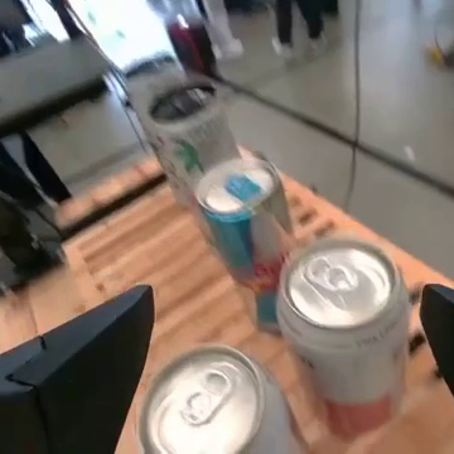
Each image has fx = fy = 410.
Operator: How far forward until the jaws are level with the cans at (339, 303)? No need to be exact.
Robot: approximately 7 cm
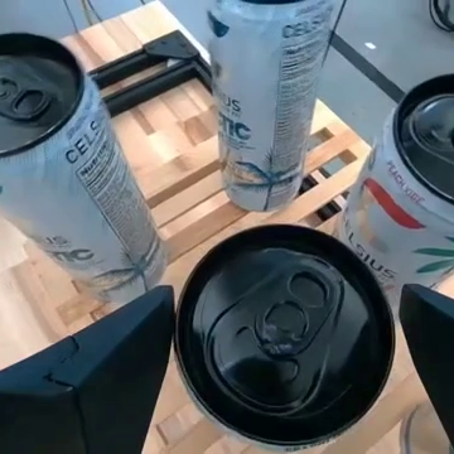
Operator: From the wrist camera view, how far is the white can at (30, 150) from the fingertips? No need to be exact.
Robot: approximately 9 cm
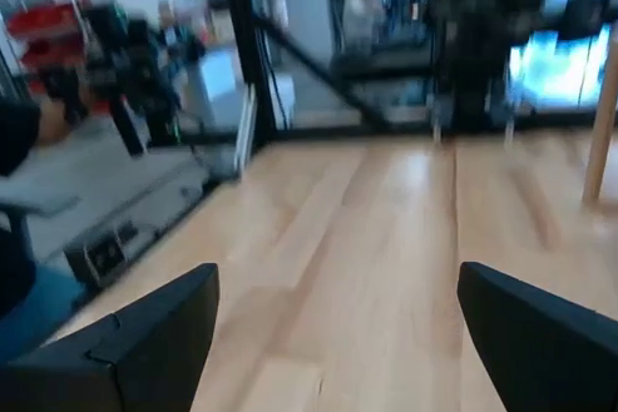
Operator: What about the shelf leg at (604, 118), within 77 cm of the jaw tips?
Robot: yes
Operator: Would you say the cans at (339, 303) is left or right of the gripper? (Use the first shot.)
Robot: right
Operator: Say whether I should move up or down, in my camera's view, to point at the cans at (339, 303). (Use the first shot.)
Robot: down
